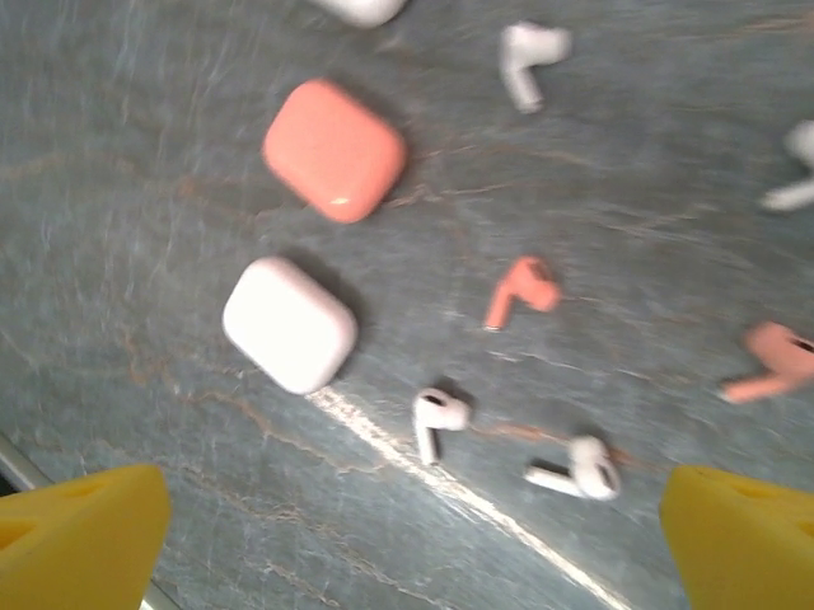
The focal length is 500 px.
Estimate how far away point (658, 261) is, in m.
0.181
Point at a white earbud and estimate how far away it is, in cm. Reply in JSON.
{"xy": [529, 45], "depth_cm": 18.5}
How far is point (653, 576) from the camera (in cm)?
18.2
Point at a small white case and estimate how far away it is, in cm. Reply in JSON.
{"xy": [284, 320], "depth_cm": 21.1}
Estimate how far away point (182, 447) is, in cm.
25.1
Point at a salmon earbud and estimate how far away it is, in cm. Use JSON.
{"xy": [527, 282], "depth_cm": 18.6}
